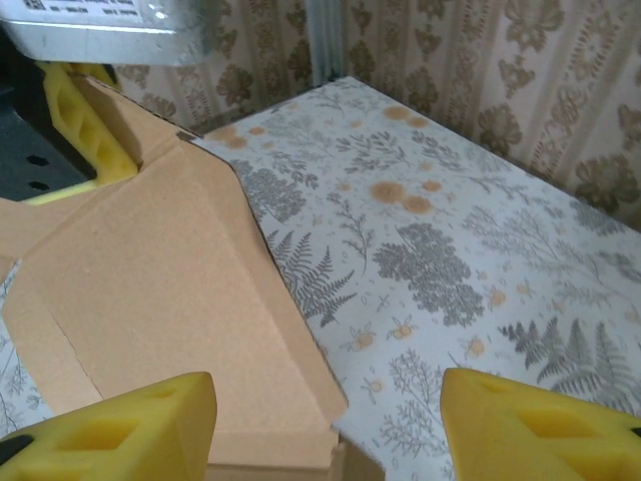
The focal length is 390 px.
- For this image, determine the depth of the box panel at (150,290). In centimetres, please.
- 19.3 cm
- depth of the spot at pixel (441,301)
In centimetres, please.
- 36.6 cm
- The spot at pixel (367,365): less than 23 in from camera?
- Yes
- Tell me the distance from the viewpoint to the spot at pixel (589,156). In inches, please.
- 16.7 in
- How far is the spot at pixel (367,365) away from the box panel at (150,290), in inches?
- 7.9 in
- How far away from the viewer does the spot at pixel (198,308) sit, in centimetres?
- 18.3 cm
